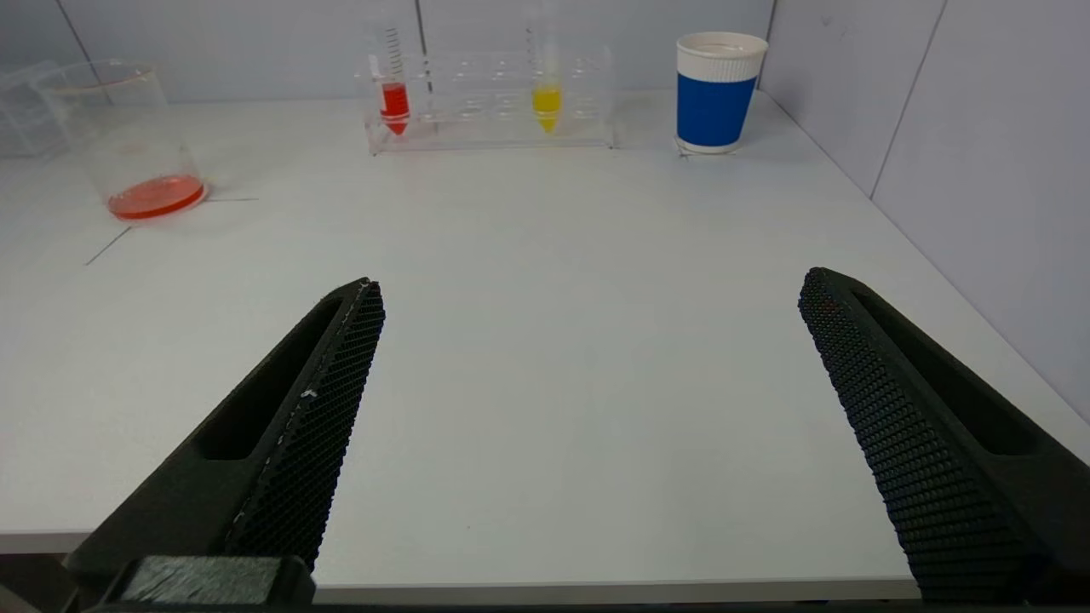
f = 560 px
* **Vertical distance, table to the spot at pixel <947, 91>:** 0.097 meters.
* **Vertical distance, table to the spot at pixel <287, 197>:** 0.000 meters.
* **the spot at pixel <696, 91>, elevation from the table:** 0.059 meters.
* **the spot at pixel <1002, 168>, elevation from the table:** 0.076 meters.
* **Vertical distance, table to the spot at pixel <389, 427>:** 0.000 meters.
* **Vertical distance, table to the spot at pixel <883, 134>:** 0.049 meters.
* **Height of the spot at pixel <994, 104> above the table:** 0.103 meters.
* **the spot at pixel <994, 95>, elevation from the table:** 0.107 meters.
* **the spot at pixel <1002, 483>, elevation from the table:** 0.152 meters.
